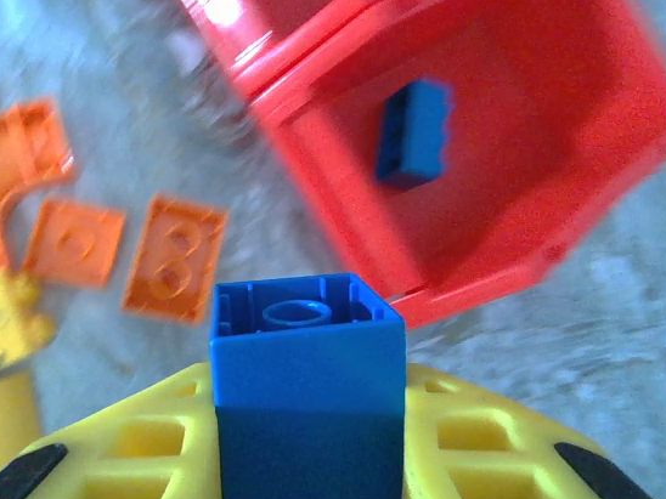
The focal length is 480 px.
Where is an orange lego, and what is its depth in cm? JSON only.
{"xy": [173, 272], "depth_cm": 19.3}
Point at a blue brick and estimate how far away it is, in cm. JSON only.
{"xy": [308, 351], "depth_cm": 6.9}
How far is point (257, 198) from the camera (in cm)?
23.1
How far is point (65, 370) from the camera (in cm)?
19.2
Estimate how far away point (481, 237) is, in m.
0.230
